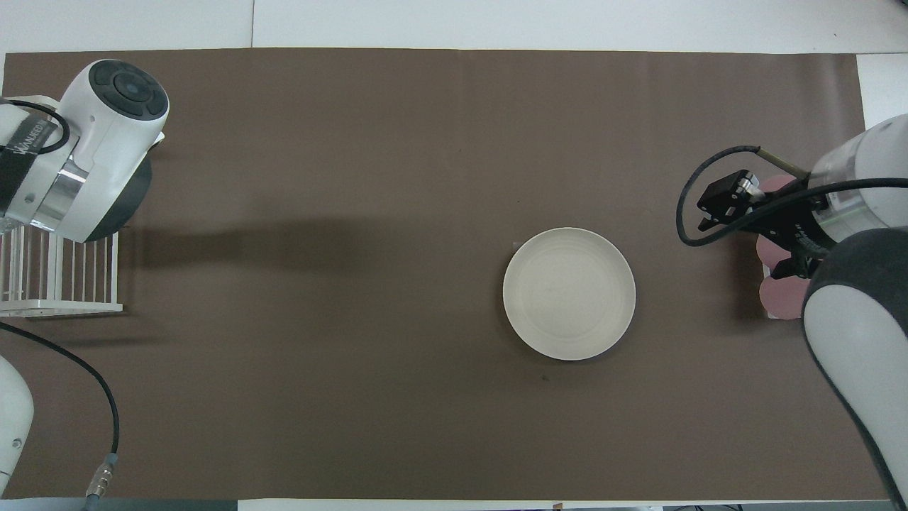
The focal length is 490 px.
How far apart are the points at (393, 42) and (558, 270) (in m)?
0.52
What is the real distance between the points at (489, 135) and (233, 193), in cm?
47.3
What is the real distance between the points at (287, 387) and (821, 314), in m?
0.78
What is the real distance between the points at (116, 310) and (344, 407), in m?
0.43
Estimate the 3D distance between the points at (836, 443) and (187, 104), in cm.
127.9
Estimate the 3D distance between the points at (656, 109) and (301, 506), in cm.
93.0
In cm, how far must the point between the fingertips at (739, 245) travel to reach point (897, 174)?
24.2
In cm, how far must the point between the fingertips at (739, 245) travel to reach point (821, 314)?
29.8
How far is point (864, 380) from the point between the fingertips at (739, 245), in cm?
31.7
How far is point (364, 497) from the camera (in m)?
0.81
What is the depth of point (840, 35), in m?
0.91
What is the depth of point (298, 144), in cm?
88.3
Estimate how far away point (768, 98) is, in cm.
88.6
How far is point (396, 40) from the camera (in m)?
0.91
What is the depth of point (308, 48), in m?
0.89
